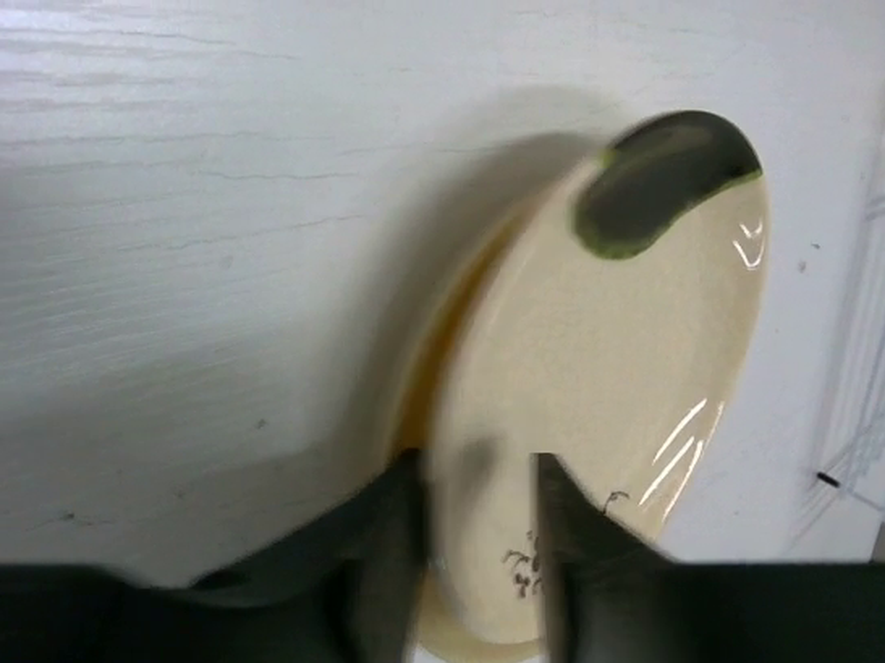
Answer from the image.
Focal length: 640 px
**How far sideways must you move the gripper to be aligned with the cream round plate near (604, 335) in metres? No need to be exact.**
That's 0.03 metres to the right.

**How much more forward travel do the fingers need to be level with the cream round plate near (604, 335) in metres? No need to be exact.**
Approximately 0.05 metres.

